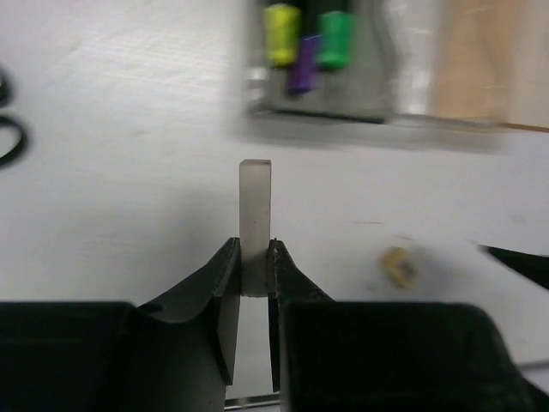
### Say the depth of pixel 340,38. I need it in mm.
Maybe 229mm.

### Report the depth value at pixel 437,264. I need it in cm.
Depth: 31.5cm.

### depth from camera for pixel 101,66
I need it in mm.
Somewhere near 206mm.

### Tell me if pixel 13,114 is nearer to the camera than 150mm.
No

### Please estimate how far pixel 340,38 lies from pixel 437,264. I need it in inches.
Best guess: 8.6in.

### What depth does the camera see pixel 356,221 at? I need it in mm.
The depth is 280mm.

